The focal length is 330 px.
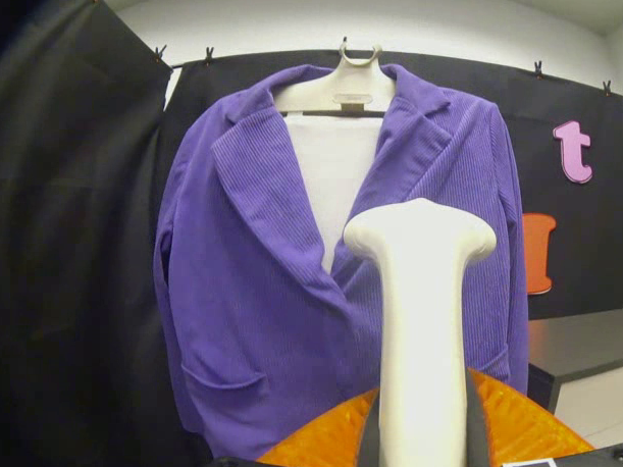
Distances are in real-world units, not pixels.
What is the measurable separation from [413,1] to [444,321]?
2.316 m

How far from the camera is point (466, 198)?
1.078 ft

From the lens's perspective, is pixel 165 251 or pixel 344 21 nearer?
pixel 165 251

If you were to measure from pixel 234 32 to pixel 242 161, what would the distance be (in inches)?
73.86

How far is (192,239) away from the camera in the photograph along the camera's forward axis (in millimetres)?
348

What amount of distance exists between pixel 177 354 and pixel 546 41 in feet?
8.369

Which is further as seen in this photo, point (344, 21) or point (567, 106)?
point (344, 21)

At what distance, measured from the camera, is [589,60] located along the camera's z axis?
4.615 feet

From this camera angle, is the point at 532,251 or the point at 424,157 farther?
the point at 532,251

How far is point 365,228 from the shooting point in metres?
0.169

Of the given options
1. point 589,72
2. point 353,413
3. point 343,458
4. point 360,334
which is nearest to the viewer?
point 343,458

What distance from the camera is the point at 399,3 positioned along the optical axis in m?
1.576

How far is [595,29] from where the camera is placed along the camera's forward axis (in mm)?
1385

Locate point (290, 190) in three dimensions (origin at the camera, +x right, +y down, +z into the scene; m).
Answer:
(-0.024, -0.050, 0.342)

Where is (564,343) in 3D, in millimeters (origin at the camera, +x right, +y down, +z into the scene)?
(393, 209, 396)

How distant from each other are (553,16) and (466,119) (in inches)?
98.66

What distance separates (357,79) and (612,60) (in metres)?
2.534

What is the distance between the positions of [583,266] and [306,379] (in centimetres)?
110.3

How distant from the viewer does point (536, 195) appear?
36.32 inches

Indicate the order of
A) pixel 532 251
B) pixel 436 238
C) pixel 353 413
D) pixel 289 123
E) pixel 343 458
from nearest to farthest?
pixel 343 458 → pixel 353 413 → pixel 436 238 → pixel 289 123 → pixel 532 251

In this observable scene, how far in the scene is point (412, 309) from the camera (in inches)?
4.86

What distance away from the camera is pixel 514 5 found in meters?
1.515

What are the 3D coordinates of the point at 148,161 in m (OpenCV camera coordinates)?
(-0.585, -0.274, 1.028)
